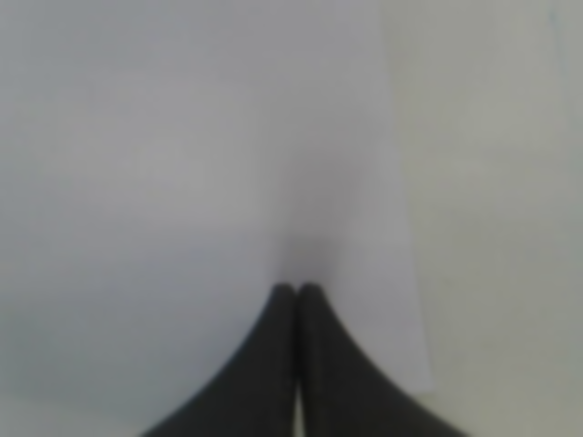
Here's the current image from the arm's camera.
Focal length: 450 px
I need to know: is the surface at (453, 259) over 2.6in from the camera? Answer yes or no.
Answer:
yes
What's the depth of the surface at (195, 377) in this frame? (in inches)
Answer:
4.9in
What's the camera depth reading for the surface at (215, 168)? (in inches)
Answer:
5.2in
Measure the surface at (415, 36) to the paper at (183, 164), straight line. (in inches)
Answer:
3.3in
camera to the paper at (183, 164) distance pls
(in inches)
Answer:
5.2in
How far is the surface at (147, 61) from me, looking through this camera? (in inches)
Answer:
5.3in
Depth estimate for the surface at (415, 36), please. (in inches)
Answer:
5.7in
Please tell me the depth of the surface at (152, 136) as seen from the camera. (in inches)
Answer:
5.2in
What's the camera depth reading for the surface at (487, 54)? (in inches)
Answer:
5.7in
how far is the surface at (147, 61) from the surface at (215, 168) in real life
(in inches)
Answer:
1.5in
